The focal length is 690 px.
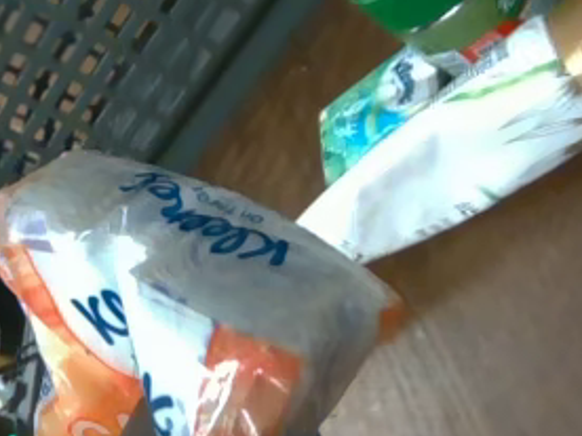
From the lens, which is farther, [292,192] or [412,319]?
[292,192]

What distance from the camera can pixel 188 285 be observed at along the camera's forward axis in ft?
0.253

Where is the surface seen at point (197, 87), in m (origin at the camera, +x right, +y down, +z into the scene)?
(-0.075, -0.104, 0.534)

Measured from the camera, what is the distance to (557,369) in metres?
0.245

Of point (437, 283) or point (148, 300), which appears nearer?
point (148, 300)

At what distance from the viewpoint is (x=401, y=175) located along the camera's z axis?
287mm

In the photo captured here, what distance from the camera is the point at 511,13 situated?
272 millimetres

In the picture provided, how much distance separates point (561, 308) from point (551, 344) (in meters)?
0.013

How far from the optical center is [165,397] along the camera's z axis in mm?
74

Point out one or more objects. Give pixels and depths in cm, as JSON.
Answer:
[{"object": "orange-and-white pack", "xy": [176, 312], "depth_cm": 7.5}]

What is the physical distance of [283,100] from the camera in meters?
0.496

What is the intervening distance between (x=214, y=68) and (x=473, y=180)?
299 millimetres

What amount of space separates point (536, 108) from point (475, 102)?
21 millimetres

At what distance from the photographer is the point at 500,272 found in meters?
0.281

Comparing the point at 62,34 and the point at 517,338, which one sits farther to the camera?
the point at 62,34

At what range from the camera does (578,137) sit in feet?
0.838

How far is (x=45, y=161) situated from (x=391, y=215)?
33.5cm

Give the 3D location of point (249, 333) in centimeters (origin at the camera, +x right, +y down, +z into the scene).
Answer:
(-0.4, 1.2, 7.1)
